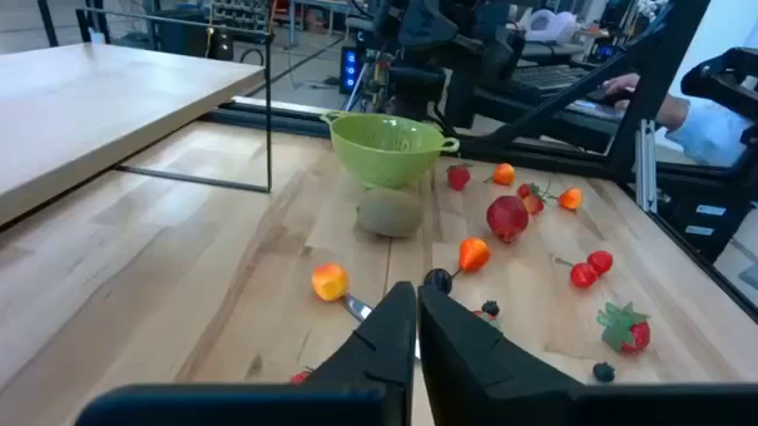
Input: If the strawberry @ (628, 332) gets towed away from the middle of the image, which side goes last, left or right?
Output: left
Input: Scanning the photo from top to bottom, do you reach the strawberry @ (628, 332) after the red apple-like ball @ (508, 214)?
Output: yes
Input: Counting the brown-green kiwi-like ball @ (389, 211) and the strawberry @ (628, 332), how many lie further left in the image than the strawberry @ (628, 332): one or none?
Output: one
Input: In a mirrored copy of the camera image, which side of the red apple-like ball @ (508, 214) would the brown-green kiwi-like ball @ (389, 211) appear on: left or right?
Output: right
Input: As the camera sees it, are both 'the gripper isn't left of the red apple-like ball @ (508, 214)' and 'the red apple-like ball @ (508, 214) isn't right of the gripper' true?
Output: no
